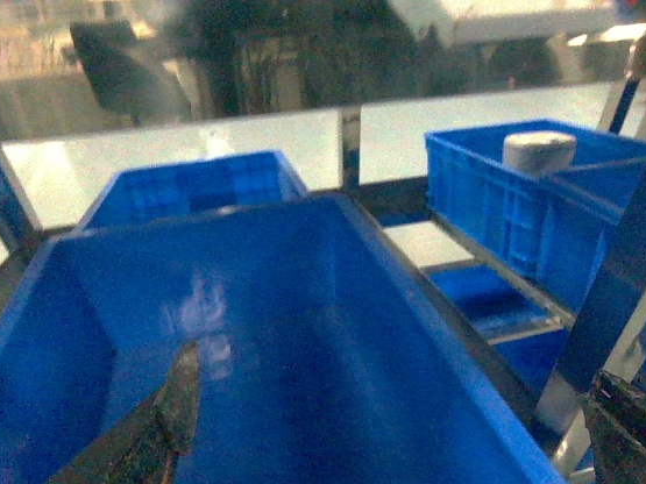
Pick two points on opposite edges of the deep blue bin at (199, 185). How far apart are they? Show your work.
Actual span ≈ 32.9 cm
Edge pixels: (93, 203), (294, 170)
Apparent span = √((294 − 93)² + (203 − 170)²) = 204 px
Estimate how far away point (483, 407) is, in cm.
29.5
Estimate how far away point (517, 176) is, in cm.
70.9
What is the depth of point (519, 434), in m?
0.277
